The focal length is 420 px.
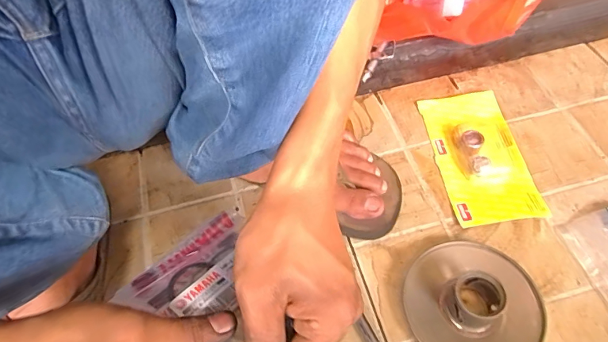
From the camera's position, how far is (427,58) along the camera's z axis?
1.835 feet

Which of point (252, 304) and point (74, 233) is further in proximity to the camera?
point (74, 233)

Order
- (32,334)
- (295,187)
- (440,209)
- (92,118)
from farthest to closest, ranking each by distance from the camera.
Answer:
(440,209)
(92,118)
(295,187)
(32,334)

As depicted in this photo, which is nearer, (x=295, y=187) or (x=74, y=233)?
(x=295, y=187)

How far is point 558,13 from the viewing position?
58.8 centimetres

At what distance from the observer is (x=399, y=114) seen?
1.695ft

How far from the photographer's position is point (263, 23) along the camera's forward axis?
188mm

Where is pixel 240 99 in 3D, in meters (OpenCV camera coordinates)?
(-0.040, -0.045, 0.265)

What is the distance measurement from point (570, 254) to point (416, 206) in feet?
0.491

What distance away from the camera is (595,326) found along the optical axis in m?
0.361

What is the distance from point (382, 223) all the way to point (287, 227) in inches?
7.88

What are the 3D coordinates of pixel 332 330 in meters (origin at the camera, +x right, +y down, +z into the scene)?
(0.016, 0.088, 0.225)

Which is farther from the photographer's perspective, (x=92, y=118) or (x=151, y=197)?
(x=151, y=197)

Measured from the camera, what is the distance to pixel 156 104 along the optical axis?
33.2cm

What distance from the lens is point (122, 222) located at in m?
0.442

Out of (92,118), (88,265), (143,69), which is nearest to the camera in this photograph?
(143,69)

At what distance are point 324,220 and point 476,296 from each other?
0.216 m

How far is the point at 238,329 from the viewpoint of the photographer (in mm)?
245

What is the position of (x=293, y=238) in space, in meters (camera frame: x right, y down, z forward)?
(-0.006, 0.038, 0.231)

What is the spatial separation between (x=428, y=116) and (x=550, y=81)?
6.74 inches

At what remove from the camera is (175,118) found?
354mm

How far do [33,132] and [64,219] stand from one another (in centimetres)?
6.6

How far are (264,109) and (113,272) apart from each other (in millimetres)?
276
